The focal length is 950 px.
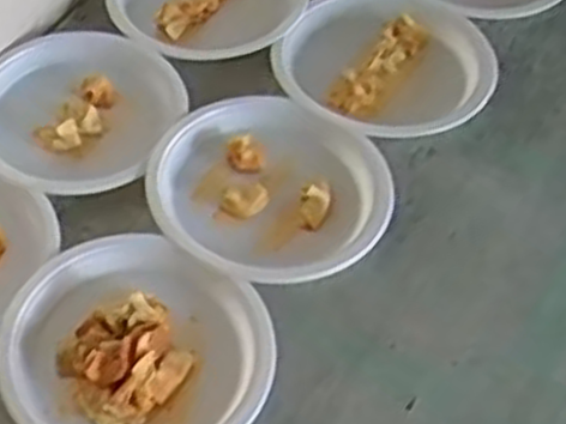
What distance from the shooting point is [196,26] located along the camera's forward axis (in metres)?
0.987

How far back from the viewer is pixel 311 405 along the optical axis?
71.2 centimetres

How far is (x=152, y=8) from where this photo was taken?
3.170 ft

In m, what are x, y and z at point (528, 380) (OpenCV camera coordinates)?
(0.179, 0.125, 0.745)

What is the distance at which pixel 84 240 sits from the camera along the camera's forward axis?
797 millimetres

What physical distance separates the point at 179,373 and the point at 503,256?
287 mm

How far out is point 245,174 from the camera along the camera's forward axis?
2.750ft

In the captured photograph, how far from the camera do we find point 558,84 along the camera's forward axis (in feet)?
3.109

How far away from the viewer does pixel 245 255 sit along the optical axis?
787mm

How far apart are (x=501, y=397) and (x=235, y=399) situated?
0.197 metres

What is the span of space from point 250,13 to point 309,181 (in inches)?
10.42

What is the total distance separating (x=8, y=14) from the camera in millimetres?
882

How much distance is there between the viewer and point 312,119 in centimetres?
87.5

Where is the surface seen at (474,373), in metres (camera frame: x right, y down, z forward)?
(0.140, 0.121, 0.745)

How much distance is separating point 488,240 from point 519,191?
2.75 inches

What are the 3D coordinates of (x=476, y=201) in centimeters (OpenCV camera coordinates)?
(16.1, -1.0, 84.0)
